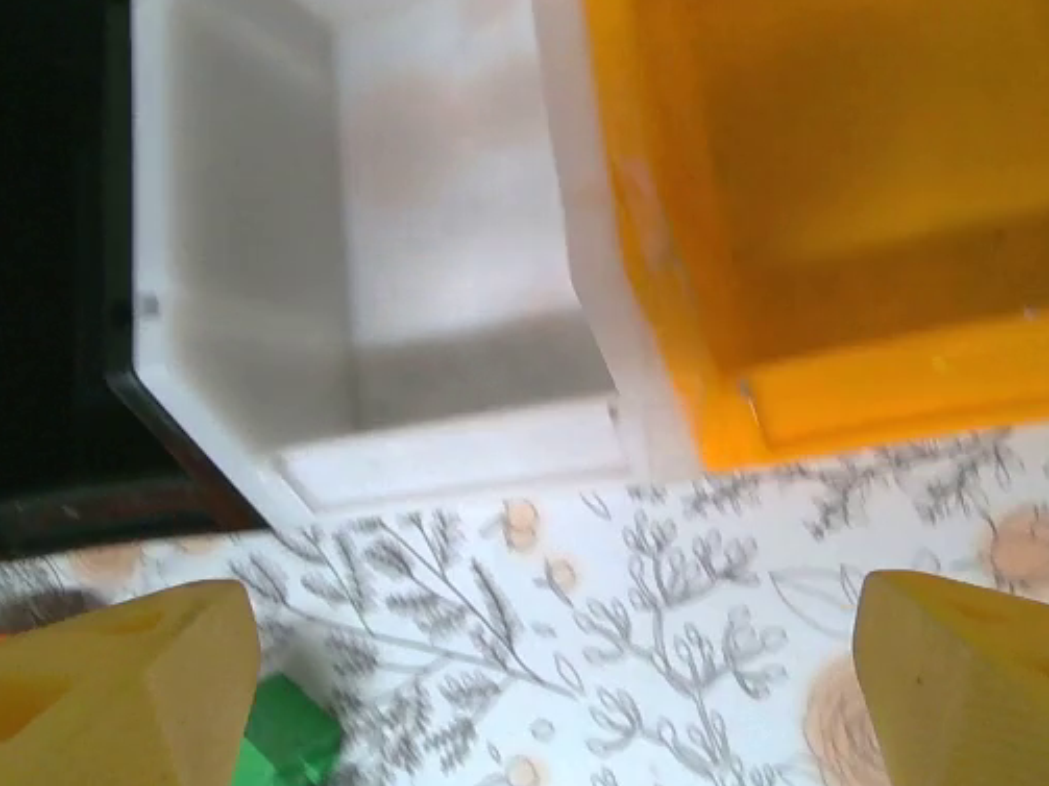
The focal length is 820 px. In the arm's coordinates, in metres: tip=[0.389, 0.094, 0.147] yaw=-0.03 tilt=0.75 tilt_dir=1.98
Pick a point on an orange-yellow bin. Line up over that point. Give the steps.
Orange-yellow bin: pixel (899, 34)
Spot straight below the gripper: (736, 543)
Offset right in the picture ≈ 0.053 m
Offset up in the picture ≈ 0.134 m
Picture right, in the arm's axes = (cos(yaw), sin(yaw)) = (cos(-0.03), sin(-0.03)) = (1.000, -0.030)
Picture up, in the arm's axes = (-sin(yaw), cos(yaw)) = (0.030, 1.000)
Move = offset right · picture right + offset up · picture up = 0.053 · (1.000, -0.030) + 0.134 · (0.030, 1.000) = (0.057, 0.132) m
Target = tip + move = (0.389, 0.094) + (0.057, 0.132) = (0.446, 0.226) m
Length of the move = √(0.057² + 0.132²) = 0.144 m
Lined up to begin with (within 0.02 m)? 0.144 ≥ 0.02, so no
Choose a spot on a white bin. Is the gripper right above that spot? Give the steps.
White bin: pixel (366, 334)
Spot straight below the gripper: (736, 543)
Offset right in the picture ≈ -0.114 m
Offset up in the picture ≈ 0.065 m
Picture right, in the arm's axes = (cos(yaw), sin(yaw)) = (cos(-0.03), sin(-0.03)) = (1.000, -0.030)
Picture up, in the arm's axes = (-sin(yaw), cos(yaw)) = (0.030, 1.000)
Move = offset right · picture right + offset up · picture up = -0.114 · (1.000, -0.030) + 0.065 · (0.030, 1.000) = (-0.112, 0.068) m
Target = tip + move = (0.389, 0.094) + (-0.112, 0.068) = (0.277, 0.162) m
Length of the move = √((-0.112)² + 0.068²) = 0.131 m
Lined up (within 0.02 m)? 0.131 ≥ 0.02, so no
